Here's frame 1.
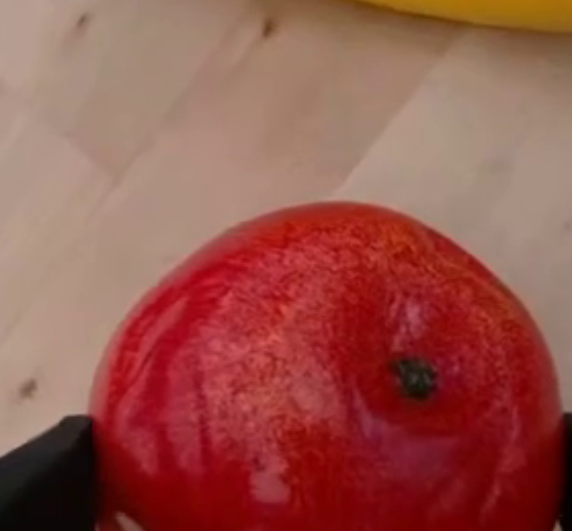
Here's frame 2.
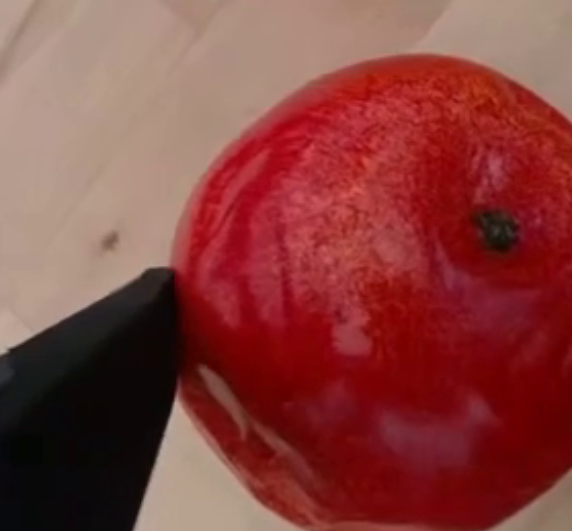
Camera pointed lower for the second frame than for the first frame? Yes.
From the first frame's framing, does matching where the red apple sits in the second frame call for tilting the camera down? Yes.
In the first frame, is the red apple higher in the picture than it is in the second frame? No.
